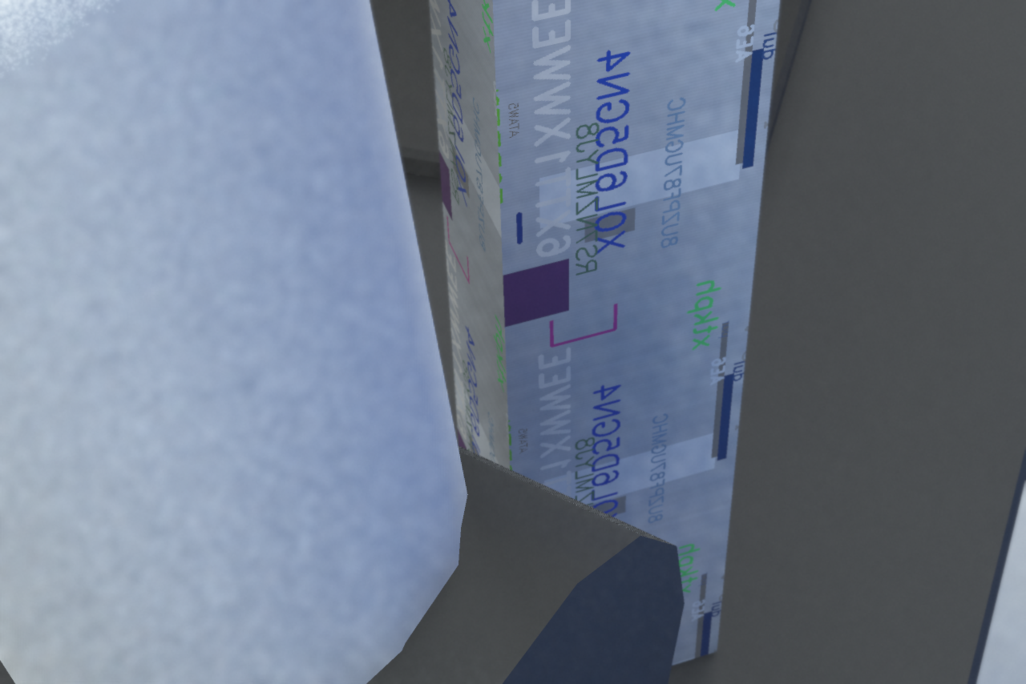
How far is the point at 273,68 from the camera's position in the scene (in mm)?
161

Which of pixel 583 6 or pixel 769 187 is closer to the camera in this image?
pixel 583 6

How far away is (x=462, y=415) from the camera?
376mm

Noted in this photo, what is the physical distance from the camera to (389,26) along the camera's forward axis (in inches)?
22.47

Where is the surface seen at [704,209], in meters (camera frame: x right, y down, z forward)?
(0.033, -0.023, 0.313)

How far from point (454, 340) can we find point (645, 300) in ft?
0.178

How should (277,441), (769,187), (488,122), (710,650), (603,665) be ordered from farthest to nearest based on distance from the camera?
(769,187) > (710,650) > (488,122) > (603,665) > (277,441)

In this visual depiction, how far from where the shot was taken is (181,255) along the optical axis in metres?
0.165

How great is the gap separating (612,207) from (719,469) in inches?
3.19

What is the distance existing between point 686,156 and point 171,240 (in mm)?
154

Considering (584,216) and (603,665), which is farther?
(584,216)

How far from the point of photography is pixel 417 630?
23.6 centimetres

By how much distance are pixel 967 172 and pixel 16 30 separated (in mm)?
427

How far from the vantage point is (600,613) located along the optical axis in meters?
0.255

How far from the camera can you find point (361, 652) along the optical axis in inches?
8.98

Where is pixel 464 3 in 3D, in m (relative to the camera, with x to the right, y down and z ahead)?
(-0.008, -0.053, 0.285)

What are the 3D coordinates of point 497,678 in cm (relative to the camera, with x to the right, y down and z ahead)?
(-0.2, 4.3, 23.0)

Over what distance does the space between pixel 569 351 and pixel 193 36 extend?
0.598 ft

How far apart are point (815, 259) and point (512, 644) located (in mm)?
290

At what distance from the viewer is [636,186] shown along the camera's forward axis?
30.4 centimetres

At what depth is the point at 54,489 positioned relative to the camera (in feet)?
0.602

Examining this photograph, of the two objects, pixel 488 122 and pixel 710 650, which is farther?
pixel 710 650

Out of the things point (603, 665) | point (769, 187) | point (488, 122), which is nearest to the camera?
point (603, 665)
